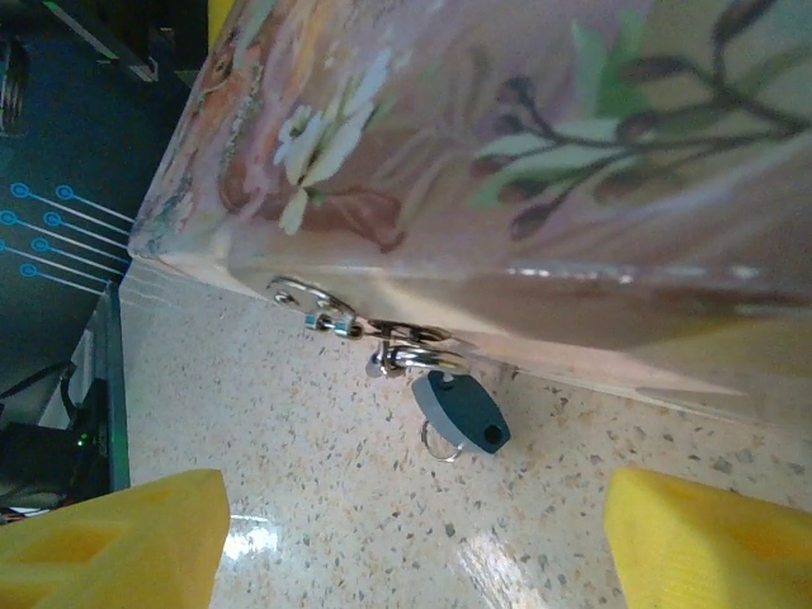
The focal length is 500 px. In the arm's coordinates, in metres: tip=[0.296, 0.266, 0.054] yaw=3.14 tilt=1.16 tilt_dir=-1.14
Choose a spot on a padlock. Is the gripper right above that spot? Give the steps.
Padlock: at (459, 410)
Going straight down, the gripper lands at: (545, 516)
Offset right in the image: about -0.009 m
Offset up in the image: about 0.025 m
Image right, in the arm's axes = (cos(yaw), sin(yaw)) = (cos(3.14), sin(3.14)) = (-1.000, 0.002)
Image up, in the arm's axes = (-sin(yaw), cos(yaw)) = (-0.002, -1.000)
Move = offset right * image right + offset up * image up = -0.009 * (-1.000, 0.002) + 0.025 * (-0.002, -1.000) = (0.009, -0.025) m
Goal = tip + move = (0.296, 0.266) + (0.009, -0.025) = (0.305, 0.241) m
Length of the move = sqrt(0.009^2 + (-0.025)^2) = 0.027 m
Lined up (within 0.02 m)? 0.027 >= 0.02, so no
